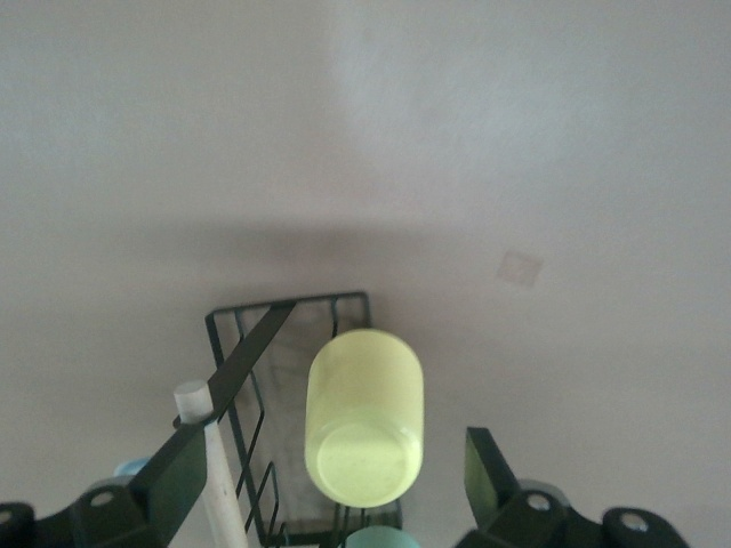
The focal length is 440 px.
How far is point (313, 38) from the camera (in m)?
0.31
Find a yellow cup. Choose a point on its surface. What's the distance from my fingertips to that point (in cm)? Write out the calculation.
Where the fingertips would meet: at (339, 436), depth: about 16.4 cm
Yellow cup: at (363, 427), depth: about 21.1 cm
Ahead = object depth - fingertip depth = 21.1 - 16.4 = 4.7 cm
Right of the fingertips: about 0.9 cm
Down from the fingertips: about 1.3 cm
Straight-line distance = sqrt(ahead^2 + right^2 + down^2) = sqrt(4.7^2 + 0.9^2 + 1.3^2) = 5.0 cm
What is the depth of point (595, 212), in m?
0.33
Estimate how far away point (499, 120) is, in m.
0.32
